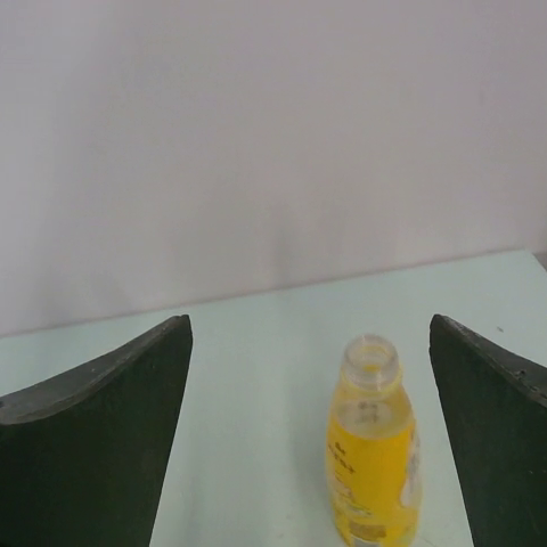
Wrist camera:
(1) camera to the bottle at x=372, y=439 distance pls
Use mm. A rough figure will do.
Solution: The bottle at x=372, y=439 sits about 238 millimetres away.
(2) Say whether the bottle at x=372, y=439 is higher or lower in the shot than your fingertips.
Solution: In the shot, the bottle at x=372, y=439 appears lower than the fingertips.
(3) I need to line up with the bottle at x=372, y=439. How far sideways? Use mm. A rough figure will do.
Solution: That's 33 millimetres to the right.
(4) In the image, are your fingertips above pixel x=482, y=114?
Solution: No.
